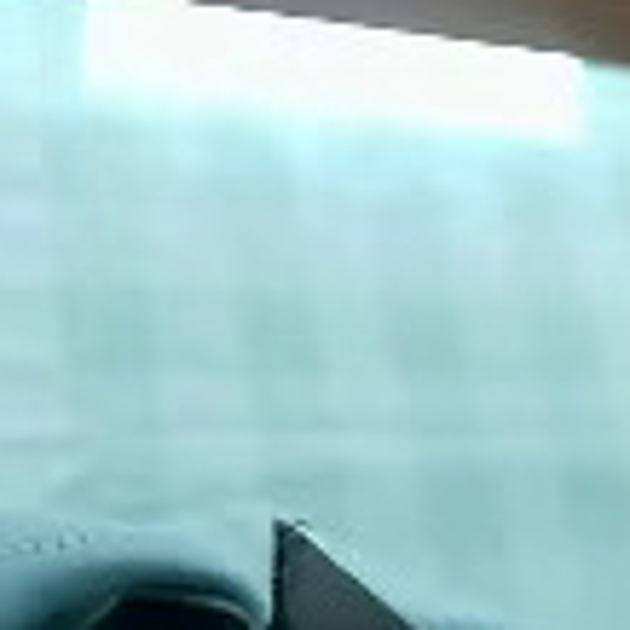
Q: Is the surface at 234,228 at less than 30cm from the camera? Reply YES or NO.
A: NO.
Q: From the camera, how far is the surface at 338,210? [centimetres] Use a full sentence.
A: From where the picture was taken, the surface at 338,210 is about 62.4cm away.
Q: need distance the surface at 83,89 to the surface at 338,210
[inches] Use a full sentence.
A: The surface at 338,210 lies at a distance from the surface at 83,89 of about 4.9in.
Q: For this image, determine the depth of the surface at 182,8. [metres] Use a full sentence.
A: The range from the camera to the surface at 182,8 is 0.625m.
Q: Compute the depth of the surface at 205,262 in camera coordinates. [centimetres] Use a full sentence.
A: In this image, the depth of the surface at 205,262 is roughly 58.1cm.
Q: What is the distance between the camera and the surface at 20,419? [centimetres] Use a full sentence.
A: The camera sees the surface at 20,419 at a depth of 51.6cm.
